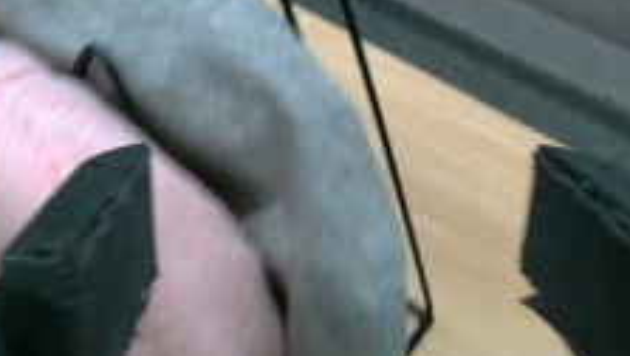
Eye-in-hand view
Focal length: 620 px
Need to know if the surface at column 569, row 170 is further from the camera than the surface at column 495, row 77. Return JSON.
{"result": false}
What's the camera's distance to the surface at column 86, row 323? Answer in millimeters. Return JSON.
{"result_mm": 69}
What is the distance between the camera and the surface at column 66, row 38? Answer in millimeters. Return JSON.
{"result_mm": 155}
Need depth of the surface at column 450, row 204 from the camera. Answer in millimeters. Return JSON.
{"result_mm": 356}
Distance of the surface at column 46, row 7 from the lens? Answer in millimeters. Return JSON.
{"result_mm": 158}
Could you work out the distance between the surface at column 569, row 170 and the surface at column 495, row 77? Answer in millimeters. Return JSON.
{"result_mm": 1284}
